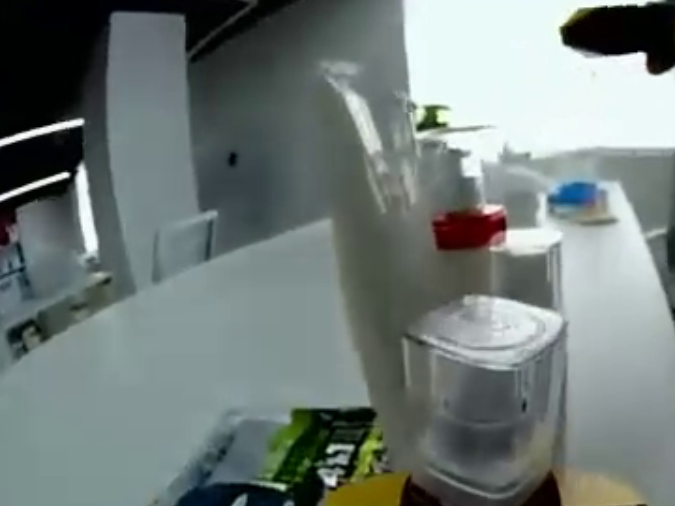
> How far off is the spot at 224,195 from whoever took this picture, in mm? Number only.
3297
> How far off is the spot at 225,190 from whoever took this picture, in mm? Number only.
3274
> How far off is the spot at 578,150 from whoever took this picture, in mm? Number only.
1915
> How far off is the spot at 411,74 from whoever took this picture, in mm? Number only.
2348
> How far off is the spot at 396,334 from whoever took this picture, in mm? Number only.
119
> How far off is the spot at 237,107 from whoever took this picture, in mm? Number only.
3060
